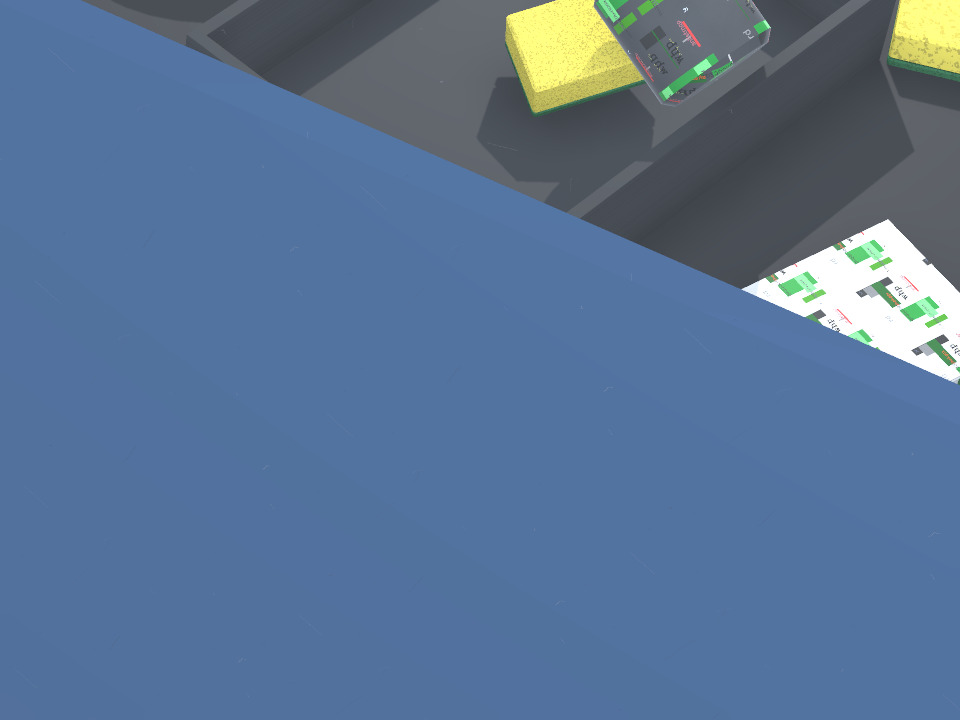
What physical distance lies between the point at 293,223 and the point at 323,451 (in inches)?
5.48

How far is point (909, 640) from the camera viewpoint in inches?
66.07

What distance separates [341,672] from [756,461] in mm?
318

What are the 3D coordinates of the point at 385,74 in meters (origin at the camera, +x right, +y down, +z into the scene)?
(-0.059, -0.180, 2.469)

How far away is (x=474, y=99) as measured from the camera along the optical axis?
2.464m

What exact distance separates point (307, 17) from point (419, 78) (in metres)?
0.080

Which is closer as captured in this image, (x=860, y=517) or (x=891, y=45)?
(x=860, y=517)

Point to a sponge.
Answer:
[566, 56]

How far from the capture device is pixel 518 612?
70.39 inches

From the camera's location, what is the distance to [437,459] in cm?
174.0

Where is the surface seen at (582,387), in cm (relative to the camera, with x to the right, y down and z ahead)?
(4.3, 1.2, 166.3)

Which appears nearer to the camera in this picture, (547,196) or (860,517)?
(860,517)

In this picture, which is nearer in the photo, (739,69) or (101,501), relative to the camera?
(101,501)

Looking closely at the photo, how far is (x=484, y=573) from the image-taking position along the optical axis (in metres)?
1.780

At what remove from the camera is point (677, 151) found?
2.365m

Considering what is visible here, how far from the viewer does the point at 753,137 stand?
2447 mm

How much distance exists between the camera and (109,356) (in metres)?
1.796

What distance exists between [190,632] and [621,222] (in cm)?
54.6
